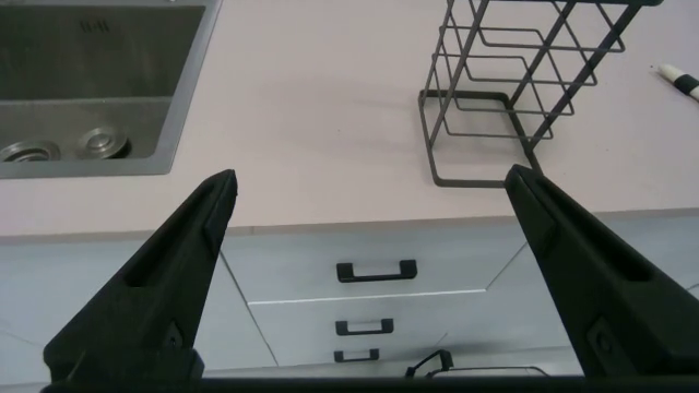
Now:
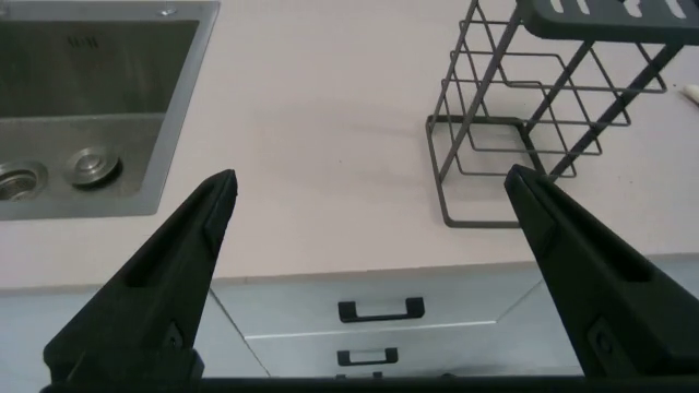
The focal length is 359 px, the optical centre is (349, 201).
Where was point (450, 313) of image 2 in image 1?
[442, 277]
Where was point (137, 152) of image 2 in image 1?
[143, 133]
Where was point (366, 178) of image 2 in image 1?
[362, 144]
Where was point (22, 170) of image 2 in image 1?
[34, 149]
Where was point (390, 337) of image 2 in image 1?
[386, 306]
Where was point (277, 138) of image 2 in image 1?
[280, 109]
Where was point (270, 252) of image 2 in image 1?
[274, 207]
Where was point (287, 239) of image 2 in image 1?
[290, 196]
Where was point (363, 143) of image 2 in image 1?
[359, 114]
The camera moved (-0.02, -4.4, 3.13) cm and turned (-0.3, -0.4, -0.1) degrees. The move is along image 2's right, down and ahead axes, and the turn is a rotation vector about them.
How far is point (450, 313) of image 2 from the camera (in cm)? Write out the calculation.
Same point in image 1: (442, 277)
Lens distortion: small
Without the rotation = (442, 277) rotated by (0.3, 0.4, 0.1) degrees = (444, 275)
Parallax in y = 275 - 313 = -38 px
Pixels from centre = 275 - 201 = 74 px
Depth = (focal length · move down - pixels from centre · move ahead) / parallax = (359 · (-4.4) - 74 · 3.13) / (-38) = (-1579.6 - 231.62) / (-38) = -1811.22 / (-38) = 47.7 cm
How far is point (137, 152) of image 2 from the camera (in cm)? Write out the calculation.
Same point in image 1: (143, 133)
Lens distortion: small
Without the rotation = (143, 133) rotated by (0.3, 0.4, 0.1) degrees = (146, 131)
Parallax in y = 131 - 152 = -21 px
Pixels from centre = 131 - 201 = -70 px
Depth = (focal length · move down - pixels from centre · move ahead) / parallax = (359 · (-4.4) - (-70) · 3.13) / (-21) = (-1579.6 - (-219.1)) / (-21) = -1360.5 / (-21) = 64.8 cm
